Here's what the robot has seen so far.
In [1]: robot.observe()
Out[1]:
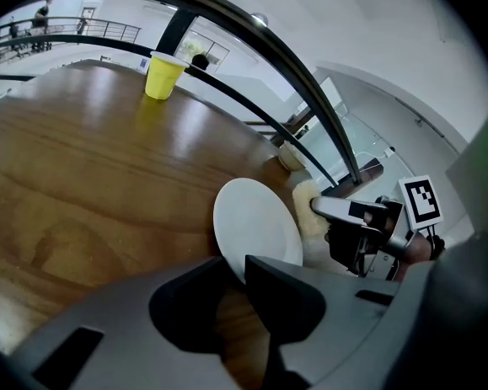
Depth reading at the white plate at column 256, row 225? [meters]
0.16 m
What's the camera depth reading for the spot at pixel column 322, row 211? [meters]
0.18 m
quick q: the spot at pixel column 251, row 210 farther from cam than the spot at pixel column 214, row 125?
Nope
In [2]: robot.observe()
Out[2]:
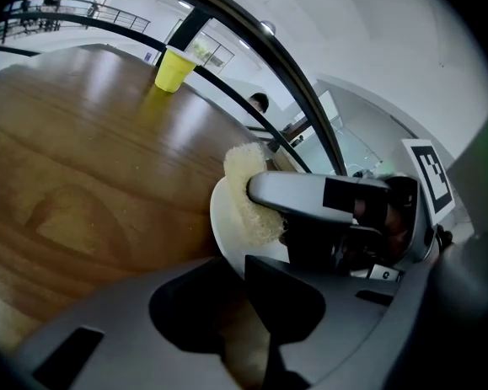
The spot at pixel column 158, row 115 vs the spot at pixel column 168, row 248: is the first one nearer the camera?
Nope
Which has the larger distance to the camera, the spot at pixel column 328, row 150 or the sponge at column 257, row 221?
The spot at pixel column 328, row 150
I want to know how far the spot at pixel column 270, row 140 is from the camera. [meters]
2.37 m
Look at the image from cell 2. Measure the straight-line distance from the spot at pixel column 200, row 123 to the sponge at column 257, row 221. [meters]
0.21 m
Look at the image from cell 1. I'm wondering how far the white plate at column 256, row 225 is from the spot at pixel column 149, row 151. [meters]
0.16 m
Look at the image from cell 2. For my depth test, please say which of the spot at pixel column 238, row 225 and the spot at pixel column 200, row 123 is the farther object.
The spot at pixel column 200, row 123
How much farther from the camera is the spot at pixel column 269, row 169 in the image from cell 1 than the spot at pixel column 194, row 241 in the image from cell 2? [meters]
0.20 m
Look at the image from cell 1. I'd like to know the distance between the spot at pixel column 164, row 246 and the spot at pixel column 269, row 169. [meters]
0.27 m
